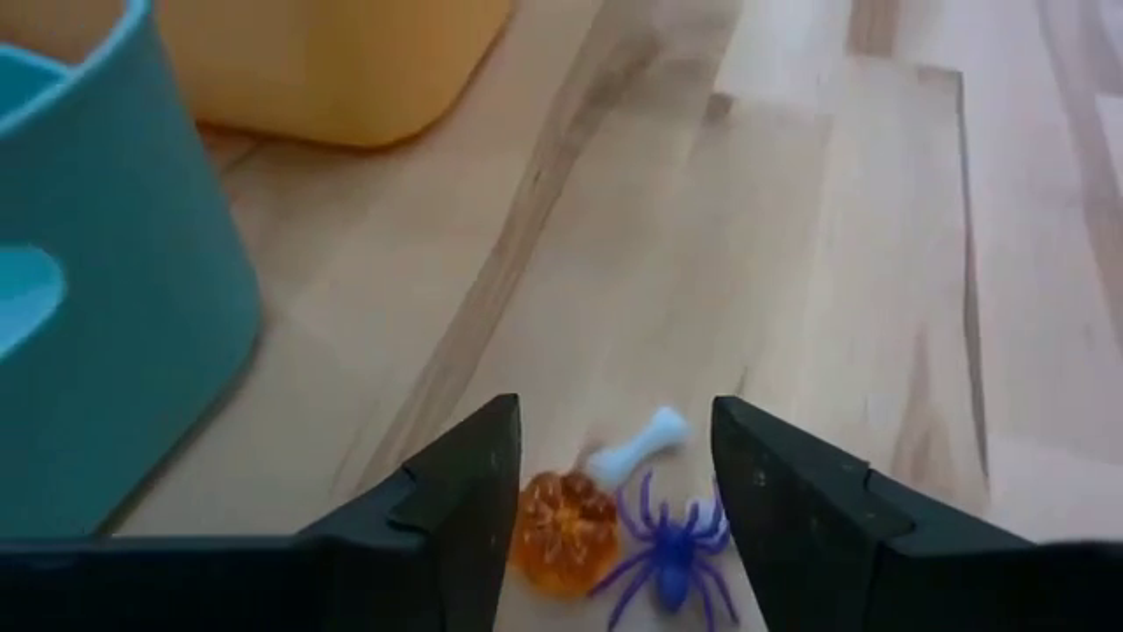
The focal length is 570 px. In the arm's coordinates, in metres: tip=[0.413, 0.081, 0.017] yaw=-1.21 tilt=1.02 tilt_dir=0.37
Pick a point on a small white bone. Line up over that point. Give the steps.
Small white bone: at (609, 466)
Spot straight below the gripper: (613, 465)
Offset right in the image ≈ -0.001 m
Offset up in the image ≈ -0.001 m
Image right, in the arm's axes = (cos(yaw), sin(yaw)) = (cos(-1.21), sin(-1.21)) = (0.353, -0.936)
Image up, in the arm's axes = (-sin(yaw), cos(yaw)) = (0.936, 0.353)
Move = offset right · image right + offset up · image up = -0.001 · (0.353, -0.936) + (-0.001) · (0.936, 0.353) = (-0.001, 0.001) m
New position = tip + move = (0.413, 0.081) + (-0.001, 0.001) = (0.412, 0.082) m
Length of the move = √((-0.001)² + 0.001²) = 0.001 m
Lined up to begin with (within 0.02 m)? 0.001 < 0.02, so yes
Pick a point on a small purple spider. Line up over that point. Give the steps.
Small purple spider: at (672, 560)
Spot straight below the gripper: (613, 465)
Offset right in the image ≈ 0.012 m
Offset up in the image ≈ -0.020 m
Image right, in the arm's axes = (cos(yaw), sin(yaw)) = (cos(-1.21), sin(-1.21)) = (0.353, -0.936)
Image up, in the arm's axes = (-sin(yaw), cos(yaw)) = (0.936, 0.353)
Move = offset right · image right + offset up · image up = 0.012 · (0.353, -0.936) + (-0.020) · (0.936, 0.353) = (-0.014, -0.018) m
New position = tip + move = (0.413, 0.081) + (-0.014, -0.018) = (0.399, 0.063) m
Length of the move = √((-0.014)² + (-0.018)²) = 0.023 m
Lined up to begin with (within 0.02 m)? 0.023 ≥ 0.02, so no
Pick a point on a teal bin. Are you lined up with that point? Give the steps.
Teal bin: at (130, 308)
Spot straight below the gripper: (613, 465)
Offset right in the image ≈ -0.088 m
Offset up in the image ≈ 0.011 m
Image right, in the arm's axes = (cos(yaw), sin(yaw)) = (cos(-1.21), sin(-1.21)) = (0.353, -0.936)
Image up, in the arm's axes = (-sin(yaw), cos(yaw)) = (0.936, 0.353)
Move = offset right · image right + offset up · image up = -0.088 · (0.353, -0.936) + 0.011 · (0.936, 0.353) = (-0.021, 0.086) m
New position = tip + move = (0.413, 0.081) + (-0.021, 0.086) = (0.392, 0.167) m
Length of the move = √((-0.021)² + 0.086²) = 0.089 m
Lined up (within 0.02 m)? 0.089 ≥ 0.02, so no
